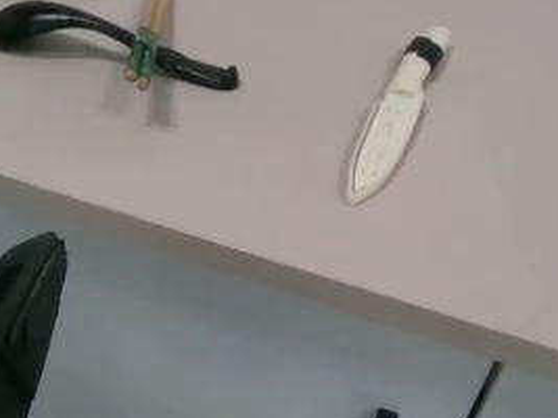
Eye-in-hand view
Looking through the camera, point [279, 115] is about 40.3 cm away.
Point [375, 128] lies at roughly 38.6 cm from the camera.
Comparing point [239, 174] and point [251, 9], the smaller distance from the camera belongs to point [239, 174].
